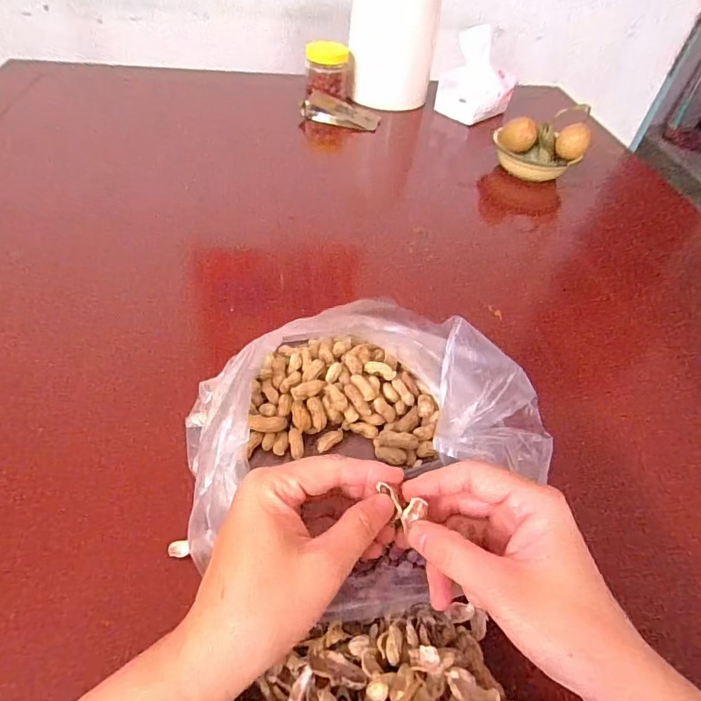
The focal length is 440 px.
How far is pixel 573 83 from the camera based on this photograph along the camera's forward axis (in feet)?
4.57

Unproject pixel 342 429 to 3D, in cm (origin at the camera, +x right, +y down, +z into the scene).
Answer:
(-0.6, 6.4, 35.6)

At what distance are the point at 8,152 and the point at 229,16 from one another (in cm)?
84.3

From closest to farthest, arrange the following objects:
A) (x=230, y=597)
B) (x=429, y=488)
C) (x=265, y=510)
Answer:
(x=230, y=597) → (x=265, y=510) → (x=429, y=488)

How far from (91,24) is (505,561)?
62.06 inches

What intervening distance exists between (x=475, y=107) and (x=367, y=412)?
0.69 metres

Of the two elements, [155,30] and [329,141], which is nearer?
[329,141]

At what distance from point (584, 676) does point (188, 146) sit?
3.182ft

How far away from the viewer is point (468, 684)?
0.760ft

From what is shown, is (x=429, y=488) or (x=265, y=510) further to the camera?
(x=429, y=488)

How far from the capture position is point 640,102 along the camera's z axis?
144.2 cm

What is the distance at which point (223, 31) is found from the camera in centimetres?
122.5

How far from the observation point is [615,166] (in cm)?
82.1

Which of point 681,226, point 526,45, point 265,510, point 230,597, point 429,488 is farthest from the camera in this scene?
point 526,45

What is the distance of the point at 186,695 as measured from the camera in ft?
0.60

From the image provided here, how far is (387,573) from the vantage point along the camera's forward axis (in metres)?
0.28

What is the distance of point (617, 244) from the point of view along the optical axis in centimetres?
82.8

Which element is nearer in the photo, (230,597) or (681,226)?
(230,597)

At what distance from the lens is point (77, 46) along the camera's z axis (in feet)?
3.96

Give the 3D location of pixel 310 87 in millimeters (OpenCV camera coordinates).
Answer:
(-72, -475, 801)

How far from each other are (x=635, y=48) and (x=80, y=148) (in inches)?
59.53

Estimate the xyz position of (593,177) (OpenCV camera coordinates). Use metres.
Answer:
(0.468, -0.334, 0.856)

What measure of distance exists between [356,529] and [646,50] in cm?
169.8
